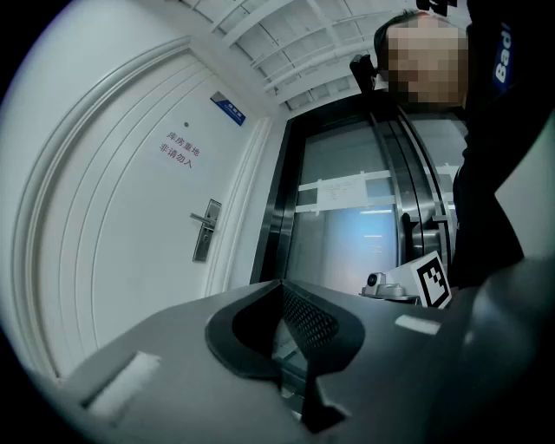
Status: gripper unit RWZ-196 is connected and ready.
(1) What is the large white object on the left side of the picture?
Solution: It is a closed door.
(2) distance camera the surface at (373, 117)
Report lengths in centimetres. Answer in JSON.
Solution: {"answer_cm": 86.6}
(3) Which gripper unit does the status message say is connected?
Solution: The connected gripper unit is RWZ-196.
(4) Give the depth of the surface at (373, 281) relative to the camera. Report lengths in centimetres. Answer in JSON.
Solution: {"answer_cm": 14.7}
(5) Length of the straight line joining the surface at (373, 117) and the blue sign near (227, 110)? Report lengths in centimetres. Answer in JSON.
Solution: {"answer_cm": 125.6}
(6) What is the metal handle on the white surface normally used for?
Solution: Opening and closing the door.
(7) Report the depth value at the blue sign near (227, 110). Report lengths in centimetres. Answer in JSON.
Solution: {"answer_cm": 72.0}
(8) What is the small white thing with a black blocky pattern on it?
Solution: It is a square marker, like the printed tags that cameras track.
